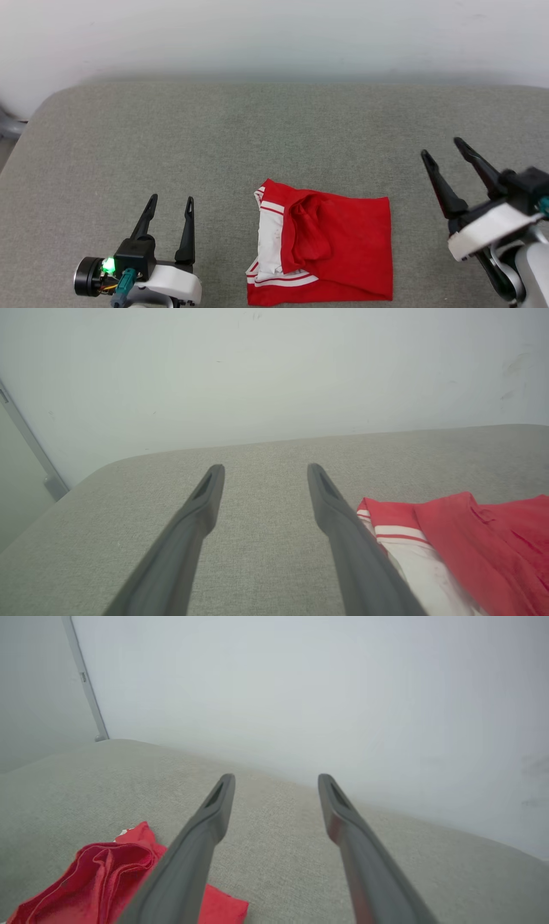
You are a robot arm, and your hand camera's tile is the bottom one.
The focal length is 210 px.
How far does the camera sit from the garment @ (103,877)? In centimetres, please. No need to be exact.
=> roughly 19 cm
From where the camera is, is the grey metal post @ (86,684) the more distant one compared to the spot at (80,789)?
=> yes
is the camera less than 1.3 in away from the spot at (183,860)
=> no
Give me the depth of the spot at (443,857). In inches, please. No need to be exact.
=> roughly 12 in
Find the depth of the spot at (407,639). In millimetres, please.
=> roughly 397 mm
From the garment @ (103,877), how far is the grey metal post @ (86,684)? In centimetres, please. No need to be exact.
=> roughly 104 cm
